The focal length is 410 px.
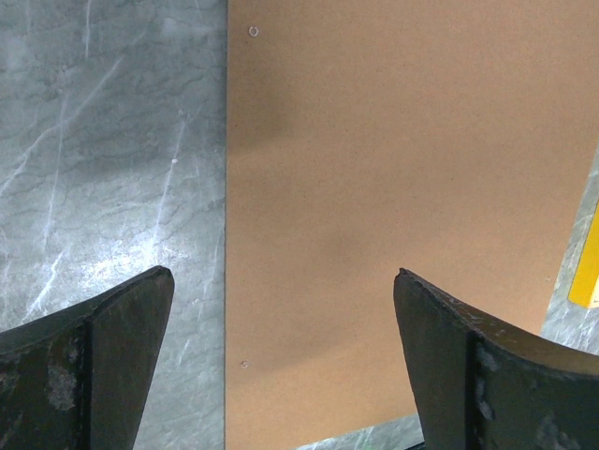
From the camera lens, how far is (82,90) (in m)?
0.188

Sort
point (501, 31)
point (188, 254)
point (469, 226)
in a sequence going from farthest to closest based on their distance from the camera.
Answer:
point (469, 226)
point (501, 31)
point (188, 254)

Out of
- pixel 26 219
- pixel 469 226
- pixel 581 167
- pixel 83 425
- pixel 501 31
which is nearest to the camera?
pixel 83 425

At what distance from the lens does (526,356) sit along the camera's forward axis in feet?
0.234

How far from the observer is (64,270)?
21.1cm

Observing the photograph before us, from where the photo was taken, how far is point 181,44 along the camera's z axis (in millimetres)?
197

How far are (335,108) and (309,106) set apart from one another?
0.016 meters

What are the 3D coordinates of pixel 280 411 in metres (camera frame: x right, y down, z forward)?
(-0.014, 0.138, 0.298)

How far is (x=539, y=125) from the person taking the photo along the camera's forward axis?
29.8 centimetres

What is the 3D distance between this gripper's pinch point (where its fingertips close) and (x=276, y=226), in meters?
0.099

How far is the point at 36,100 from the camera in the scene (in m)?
0.182

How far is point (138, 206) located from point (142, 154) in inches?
1.11

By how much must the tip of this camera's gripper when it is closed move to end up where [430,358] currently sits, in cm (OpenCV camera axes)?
(4.2, 1.7, -4.2)

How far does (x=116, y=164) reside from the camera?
0.668 feet

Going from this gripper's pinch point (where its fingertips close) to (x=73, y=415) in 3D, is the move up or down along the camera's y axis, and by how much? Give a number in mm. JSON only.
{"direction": "down", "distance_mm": 22}

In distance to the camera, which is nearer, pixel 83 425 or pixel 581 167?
pixel 83 425

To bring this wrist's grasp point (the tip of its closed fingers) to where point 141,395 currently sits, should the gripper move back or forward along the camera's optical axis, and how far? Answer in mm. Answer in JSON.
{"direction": "back", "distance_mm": 28}

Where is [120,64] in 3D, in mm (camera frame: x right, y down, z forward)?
(-85, -76, 190)

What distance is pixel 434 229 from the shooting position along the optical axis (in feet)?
0.962

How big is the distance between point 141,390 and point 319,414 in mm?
227

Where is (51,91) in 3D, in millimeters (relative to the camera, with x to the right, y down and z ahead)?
(-114, -61, 183)

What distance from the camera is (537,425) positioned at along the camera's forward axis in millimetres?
61

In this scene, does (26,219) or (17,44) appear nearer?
(17,44)

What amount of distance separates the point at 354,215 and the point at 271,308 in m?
0.081

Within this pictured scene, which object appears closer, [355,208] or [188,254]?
[188,254]

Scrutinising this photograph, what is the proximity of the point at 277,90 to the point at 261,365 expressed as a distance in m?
0.179

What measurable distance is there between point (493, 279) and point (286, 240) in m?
0.194
